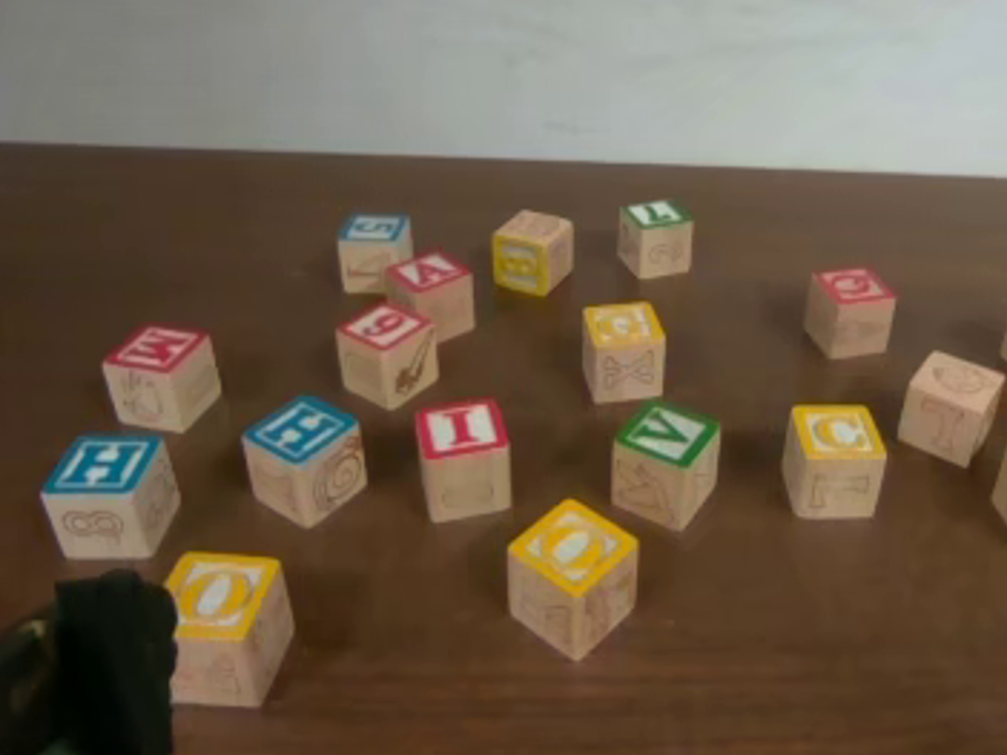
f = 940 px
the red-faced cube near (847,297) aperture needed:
1.6 inches.
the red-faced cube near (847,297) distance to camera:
17.1 inches.
